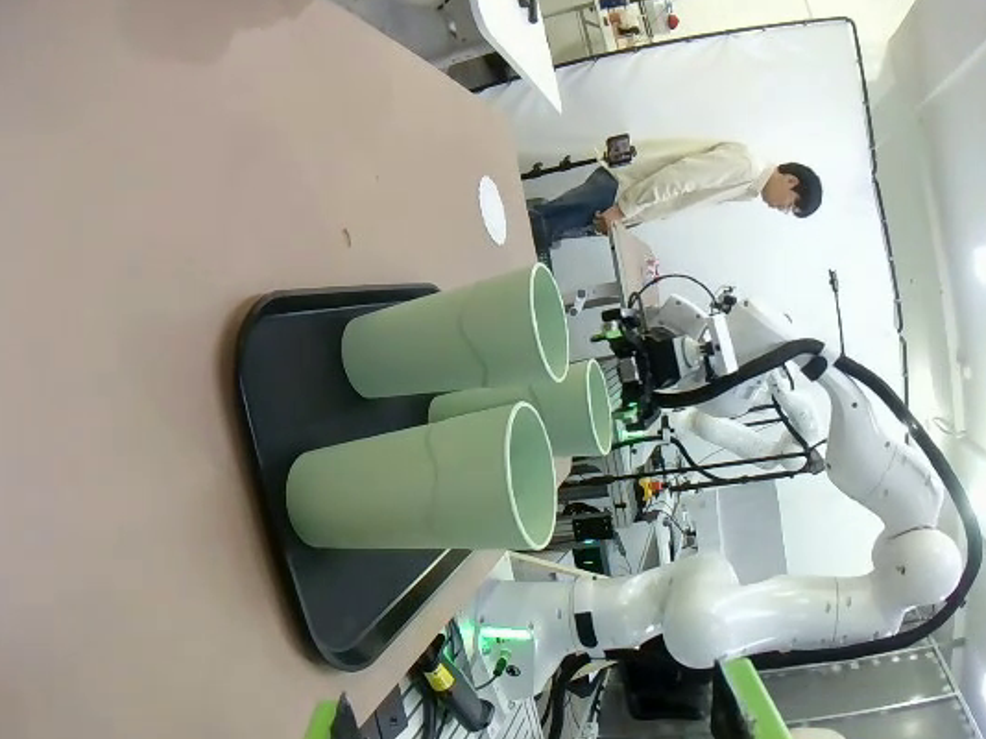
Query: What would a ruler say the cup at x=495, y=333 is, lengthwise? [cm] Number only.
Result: 16.6
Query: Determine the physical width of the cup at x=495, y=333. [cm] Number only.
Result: 6.7
